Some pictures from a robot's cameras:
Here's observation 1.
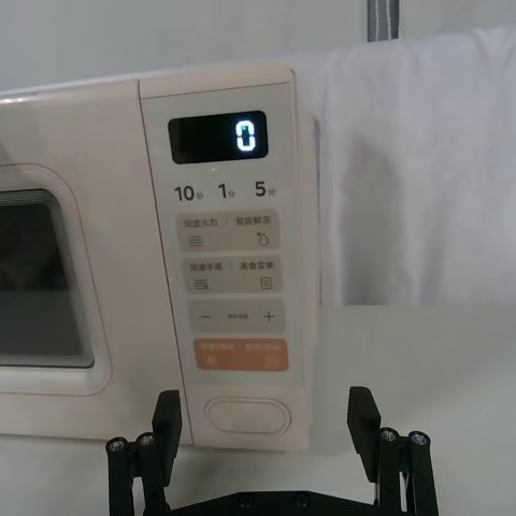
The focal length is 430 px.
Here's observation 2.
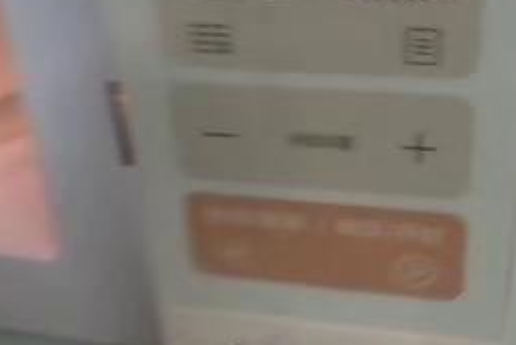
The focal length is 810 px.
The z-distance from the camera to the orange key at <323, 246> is 168 millimeters.
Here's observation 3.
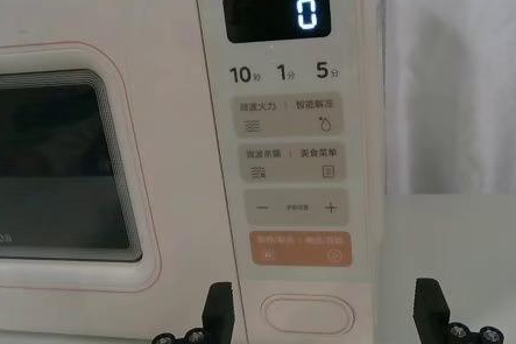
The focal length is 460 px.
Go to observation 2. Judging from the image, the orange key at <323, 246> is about 58 millimeters long.
